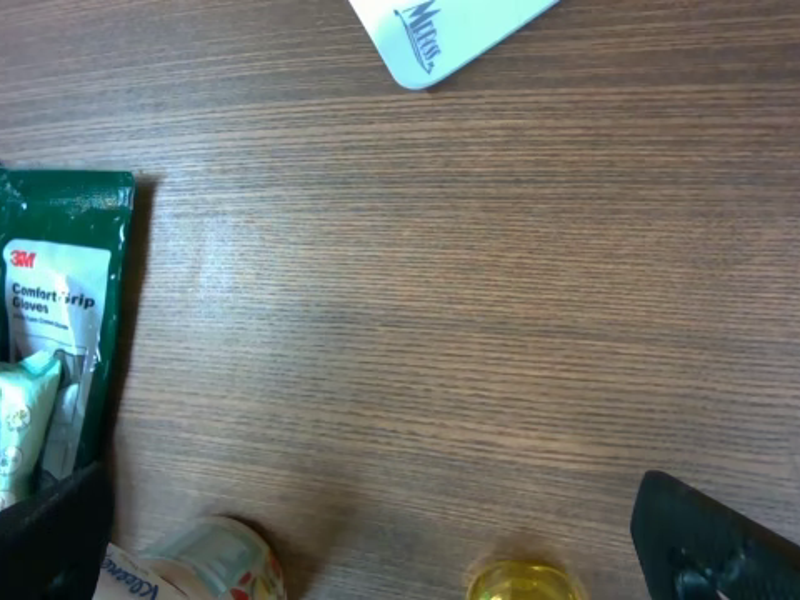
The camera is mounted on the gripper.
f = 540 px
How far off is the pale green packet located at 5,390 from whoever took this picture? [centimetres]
24.9 centimeters

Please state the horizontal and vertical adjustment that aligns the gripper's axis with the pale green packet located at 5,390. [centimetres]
17.1 centimeters left, then 7.1 centimeters down

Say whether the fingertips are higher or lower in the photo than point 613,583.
higher

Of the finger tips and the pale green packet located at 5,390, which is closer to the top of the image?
the pale green packet located at 5,390

